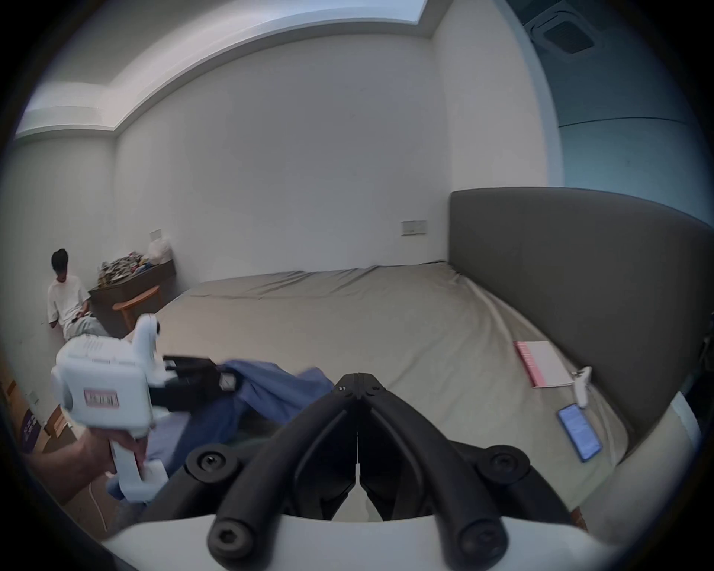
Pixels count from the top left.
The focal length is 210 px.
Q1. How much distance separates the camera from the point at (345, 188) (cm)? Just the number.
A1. 126.2

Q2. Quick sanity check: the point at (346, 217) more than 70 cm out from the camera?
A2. yes

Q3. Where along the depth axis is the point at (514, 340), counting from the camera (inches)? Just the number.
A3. 22.2

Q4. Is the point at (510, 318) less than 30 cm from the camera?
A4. no

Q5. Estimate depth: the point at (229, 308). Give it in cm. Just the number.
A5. 96.9

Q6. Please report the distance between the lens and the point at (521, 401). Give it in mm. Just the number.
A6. 358

